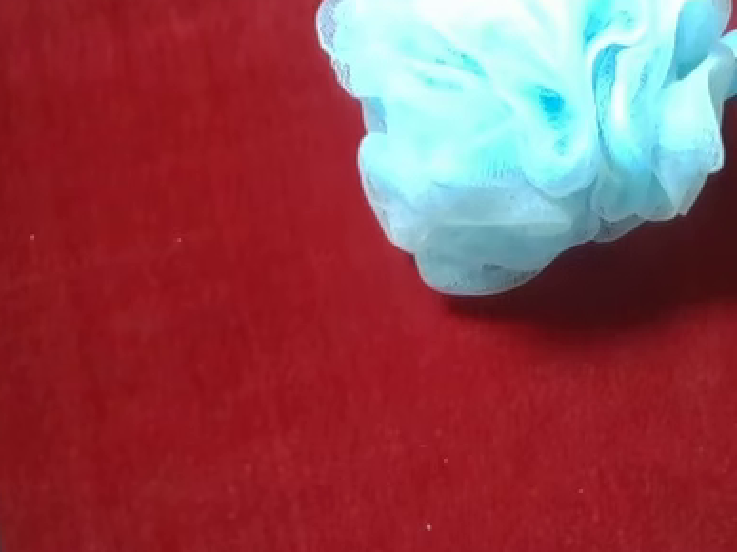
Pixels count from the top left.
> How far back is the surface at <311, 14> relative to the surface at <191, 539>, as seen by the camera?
About 11.0 cm
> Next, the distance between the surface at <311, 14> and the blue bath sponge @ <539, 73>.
About 17.2 cm
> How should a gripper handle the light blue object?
Pinch its soft folds gently.
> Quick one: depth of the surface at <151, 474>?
About 38.2 cm
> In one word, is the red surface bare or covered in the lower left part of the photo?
Bare
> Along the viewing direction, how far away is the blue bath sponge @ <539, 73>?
About 33.2 cm
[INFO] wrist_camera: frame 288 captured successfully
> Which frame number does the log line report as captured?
Frame 288
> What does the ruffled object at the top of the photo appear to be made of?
It appears to be made of thin, soft plastic mesh.
